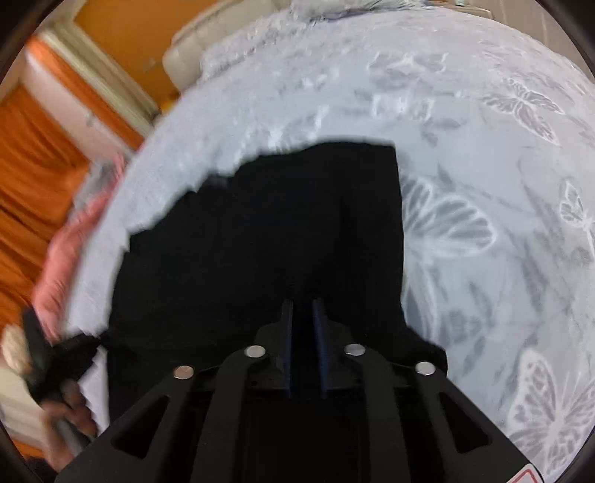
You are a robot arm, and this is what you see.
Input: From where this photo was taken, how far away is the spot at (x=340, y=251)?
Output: 147 mm
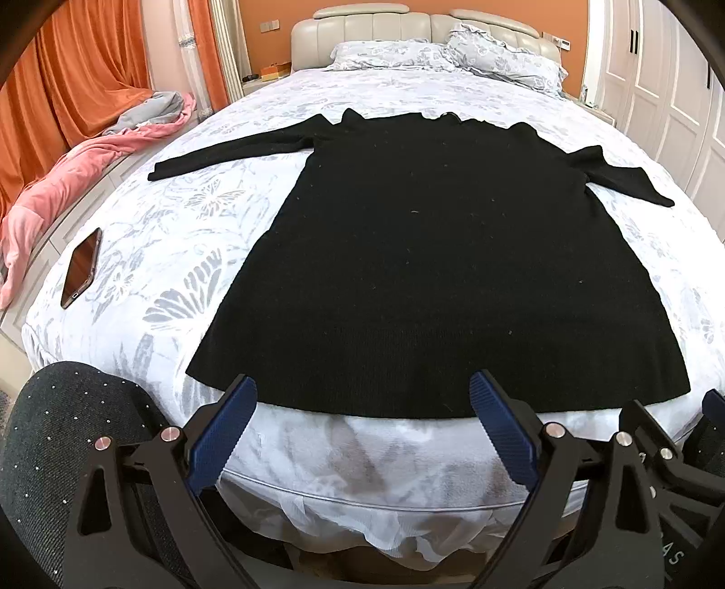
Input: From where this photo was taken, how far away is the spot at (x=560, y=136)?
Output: 463 mm
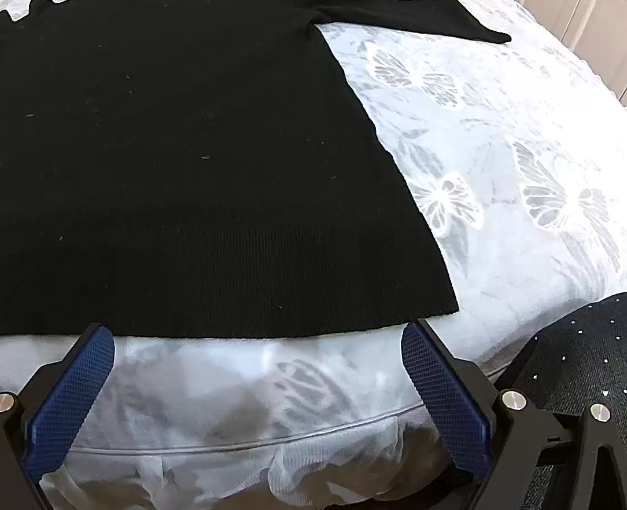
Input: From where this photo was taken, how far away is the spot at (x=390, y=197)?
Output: 214 mm
